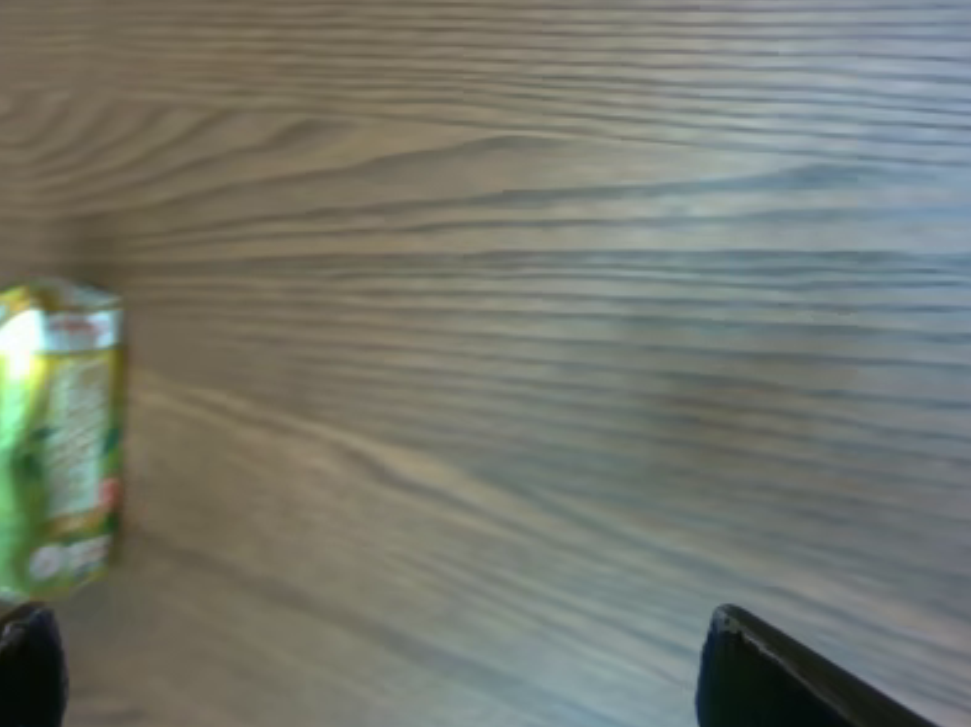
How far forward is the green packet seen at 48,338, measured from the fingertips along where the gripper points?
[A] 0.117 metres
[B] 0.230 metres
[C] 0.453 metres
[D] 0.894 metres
B
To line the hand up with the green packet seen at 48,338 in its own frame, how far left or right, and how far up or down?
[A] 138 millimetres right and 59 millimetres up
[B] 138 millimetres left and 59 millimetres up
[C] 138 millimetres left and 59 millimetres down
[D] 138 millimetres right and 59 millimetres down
C
